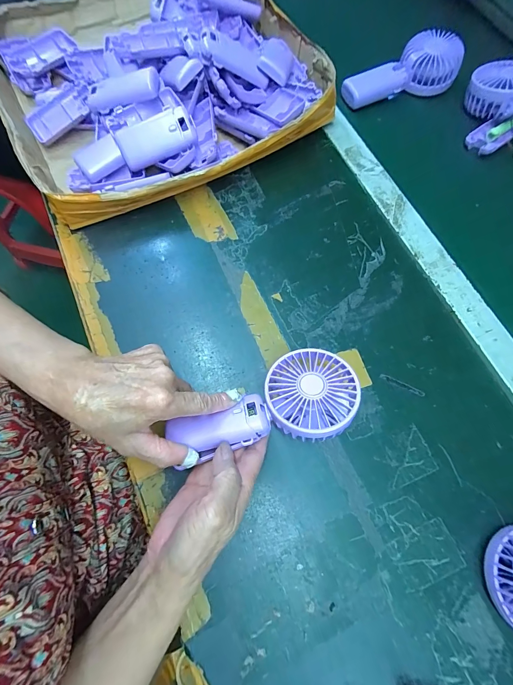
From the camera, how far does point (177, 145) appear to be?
1.276 feet

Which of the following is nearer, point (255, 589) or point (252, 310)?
point (255, 589)

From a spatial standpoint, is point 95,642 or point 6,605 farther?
point 95,642

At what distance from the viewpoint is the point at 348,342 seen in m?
0.360

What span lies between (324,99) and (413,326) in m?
0.310

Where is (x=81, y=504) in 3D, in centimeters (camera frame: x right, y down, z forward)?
(-15.7, 14.4, 28.0)

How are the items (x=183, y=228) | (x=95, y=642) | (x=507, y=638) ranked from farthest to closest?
1. (x=183, y=228)
2. (x=507, y=638)
3. (x=95, y=642)

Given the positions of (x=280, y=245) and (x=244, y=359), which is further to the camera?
(x=280, y=245)

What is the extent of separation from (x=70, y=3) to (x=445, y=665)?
958 millimetres

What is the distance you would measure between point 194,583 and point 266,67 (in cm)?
57.3

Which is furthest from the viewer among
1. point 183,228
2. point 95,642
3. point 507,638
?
point 183,228

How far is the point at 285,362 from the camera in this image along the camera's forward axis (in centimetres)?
31.3

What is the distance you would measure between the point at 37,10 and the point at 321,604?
85.9 centimetres

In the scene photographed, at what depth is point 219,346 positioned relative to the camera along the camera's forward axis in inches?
13.93

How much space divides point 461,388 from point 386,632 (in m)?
0.243

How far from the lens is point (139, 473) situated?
1.004 feet

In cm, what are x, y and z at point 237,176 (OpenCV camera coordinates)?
(-2.7, -22.9, 43.2)

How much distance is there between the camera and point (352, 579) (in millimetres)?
285

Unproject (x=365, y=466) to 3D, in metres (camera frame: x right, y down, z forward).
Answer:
(0.111, 0.126, 0.319)

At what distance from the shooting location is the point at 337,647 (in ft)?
0.887

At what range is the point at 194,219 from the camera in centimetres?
41.0

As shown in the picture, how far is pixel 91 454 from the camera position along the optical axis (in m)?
0.317

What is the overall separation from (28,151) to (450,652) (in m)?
0.682
